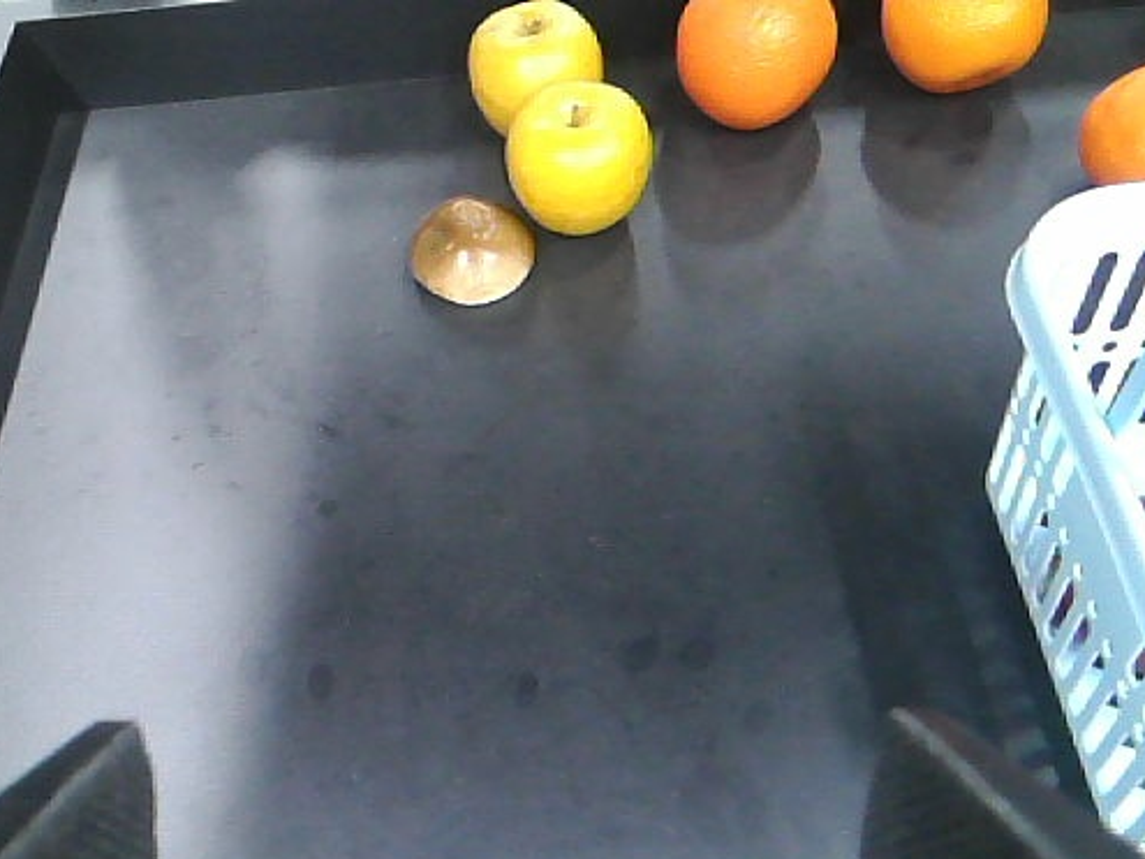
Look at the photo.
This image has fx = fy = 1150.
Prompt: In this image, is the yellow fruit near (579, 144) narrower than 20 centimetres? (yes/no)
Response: yes

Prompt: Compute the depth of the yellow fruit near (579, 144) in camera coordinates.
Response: 60.7 centimetres

